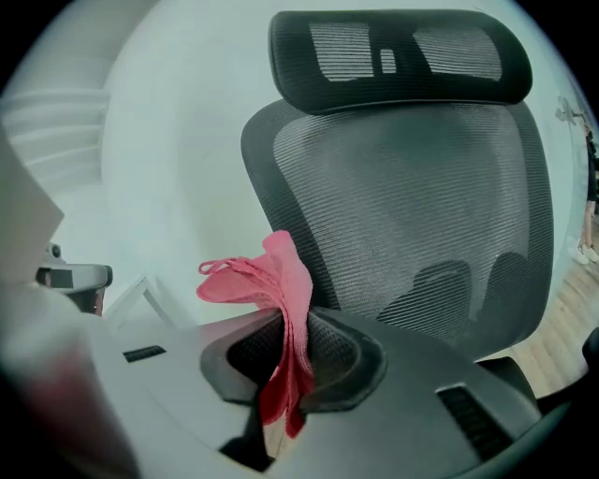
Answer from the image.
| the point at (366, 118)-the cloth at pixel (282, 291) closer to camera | the cloth at pixel (282, 291) |
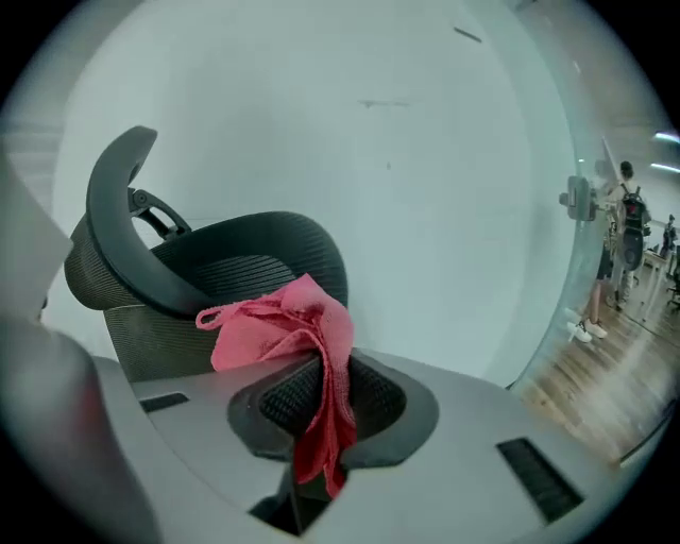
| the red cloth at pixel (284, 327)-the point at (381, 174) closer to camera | the red cloth at pixel (284, 327) |
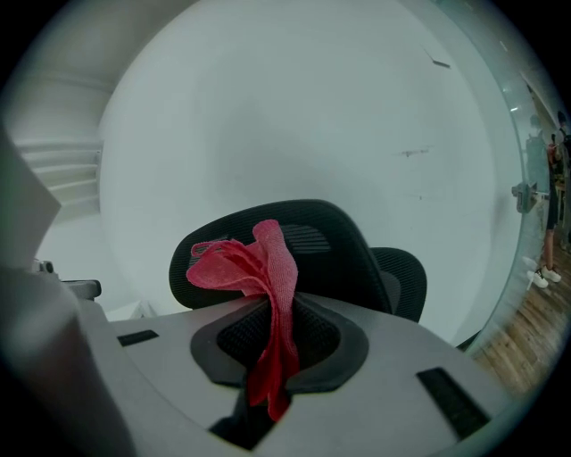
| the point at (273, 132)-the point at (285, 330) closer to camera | the point at (285, 330) |
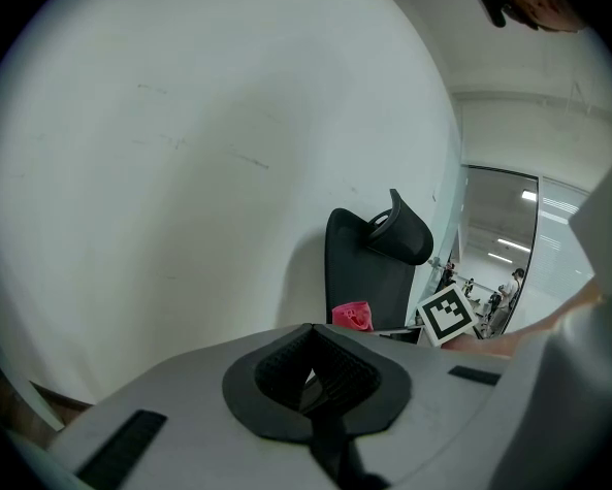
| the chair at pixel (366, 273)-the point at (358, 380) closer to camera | the point at (358, 380) |
